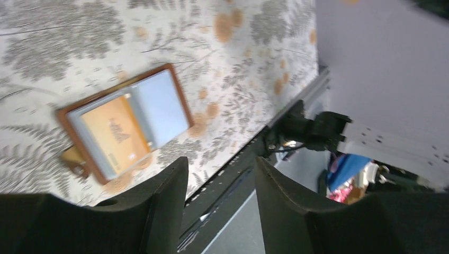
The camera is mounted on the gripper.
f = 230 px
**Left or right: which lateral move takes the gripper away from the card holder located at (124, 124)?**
Right

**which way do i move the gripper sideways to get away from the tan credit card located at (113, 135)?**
Right

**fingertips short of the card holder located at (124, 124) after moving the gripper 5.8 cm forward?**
Yes

